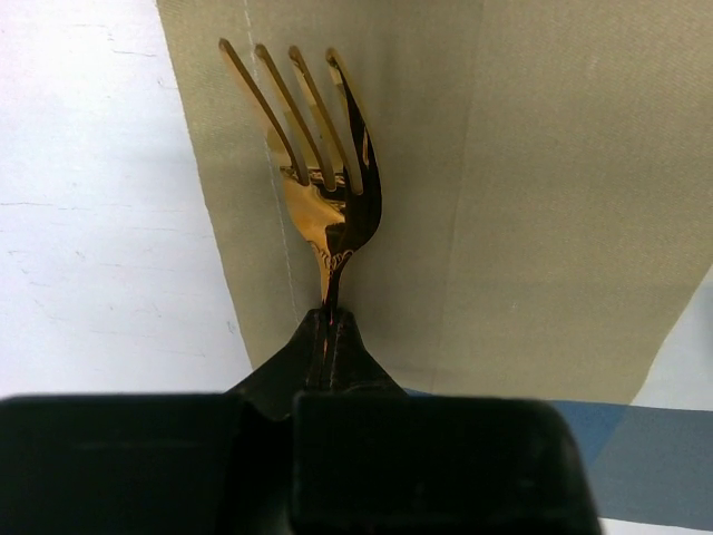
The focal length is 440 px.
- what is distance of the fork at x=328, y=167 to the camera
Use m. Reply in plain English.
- The fork at x=328, y=167 has a depth from the camera of 0.11 metres.
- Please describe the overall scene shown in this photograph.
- A shiny gold-coloured fork extends from between the dark jaws of a gripper at the bottom of the view. Beneath it is a flat tan area with creases, bordered by a white surface on the left. A blue and grey band is visible at the lower right.
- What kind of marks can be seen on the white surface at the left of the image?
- Thin, dark scratches or cracks
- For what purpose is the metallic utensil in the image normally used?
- Eating food
